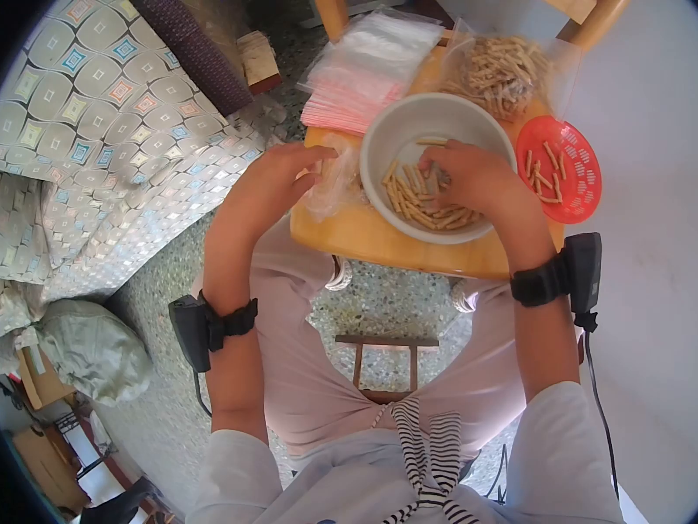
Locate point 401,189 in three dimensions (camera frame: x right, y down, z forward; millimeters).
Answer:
(70, -97, 346)

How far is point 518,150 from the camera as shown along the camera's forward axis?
28.4cm

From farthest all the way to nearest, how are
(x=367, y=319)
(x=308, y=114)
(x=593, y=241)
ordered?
(x=367, y=319)
(x=308, y=114)
(x=593, y=241)

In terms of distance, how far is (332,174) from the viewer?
0.31m

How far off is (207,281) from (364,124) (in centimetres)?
28.1

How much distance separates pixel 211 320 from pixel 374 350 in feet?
2.19

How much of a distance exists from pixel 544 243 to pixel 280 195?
0.26m

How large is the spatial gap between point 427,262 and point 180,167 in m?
0.55

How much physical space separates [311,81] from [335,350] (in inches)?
29.53

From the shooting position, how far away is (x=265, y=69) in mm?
352

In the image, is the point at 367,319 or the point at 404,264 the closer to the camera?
the point at 404,264

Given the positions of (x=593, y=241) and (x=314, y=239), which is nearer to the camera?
(x=593, y=241)

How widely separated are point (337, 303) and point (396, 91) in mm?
637

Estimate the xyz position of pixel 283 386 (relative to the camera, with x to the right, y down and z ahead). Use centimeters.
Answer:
(-9.7, 17.6, 34.7)

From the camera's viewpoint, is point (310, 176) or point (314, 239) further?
point (314, 239)

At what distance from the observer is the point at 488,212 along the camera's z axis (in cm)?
22.0

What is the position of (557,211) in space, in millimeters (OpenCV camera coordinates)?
(298, -73, 294)

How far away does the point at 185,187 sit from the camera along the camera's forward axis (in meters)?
0.58

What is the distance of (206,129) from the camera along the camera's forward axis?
1.211 ft

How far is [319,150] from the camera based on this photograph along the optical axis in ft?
0.94

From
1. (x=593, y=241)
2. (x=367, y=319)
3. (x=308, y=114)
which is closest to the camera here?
(x=593, y=241)

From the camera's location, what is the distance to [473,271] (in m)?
0.36

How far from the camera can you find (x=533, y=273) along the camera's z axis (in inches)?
7.81
